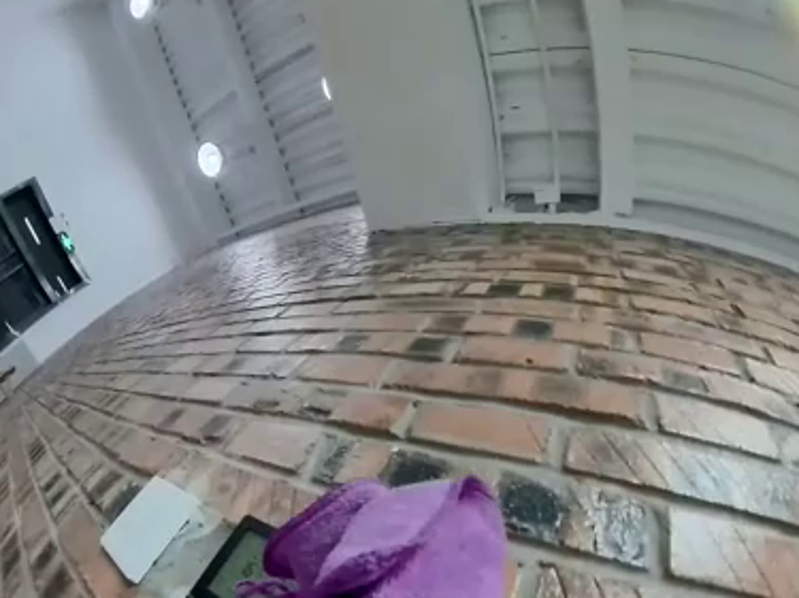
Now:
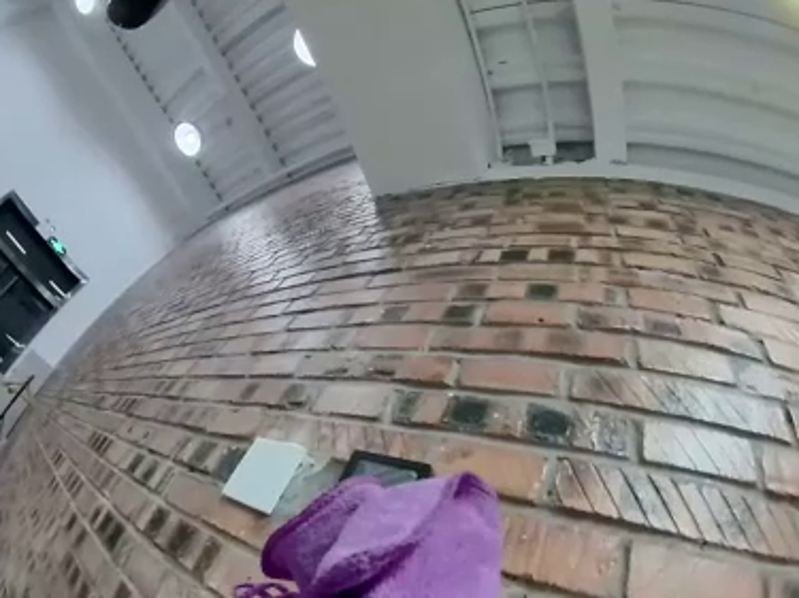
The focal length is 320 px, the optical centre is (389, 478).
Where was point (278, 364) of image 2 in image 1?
[211, 389]
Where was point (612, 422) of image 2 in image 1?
[625, 510]
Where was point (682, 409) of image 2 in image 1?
[719, 494]
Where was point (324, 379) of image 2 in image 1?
[251, 412]
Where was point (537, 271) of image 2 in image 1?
[529, 307]
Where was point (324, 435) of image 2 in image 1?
[227, 485]
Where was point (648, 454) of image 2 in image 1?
[677, 565]
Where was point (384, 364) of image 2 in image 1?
[322, 401]
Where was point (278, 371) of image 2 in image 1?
[208, 397]
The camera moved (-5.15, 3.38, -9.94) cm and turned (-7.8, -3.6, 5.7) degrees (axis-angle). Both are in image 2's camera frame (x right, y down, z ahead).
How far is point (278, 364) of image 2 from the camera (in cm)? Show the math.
In image 1: (211, 389)
Lens distortion: too large to triangulate
Depth ≈ 50.8 cm
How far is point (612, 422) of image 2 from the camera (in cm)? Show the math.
In image 1: (625, 510)
Lens distortion: too large to triangulate
Depth ≈ 26.2 cm
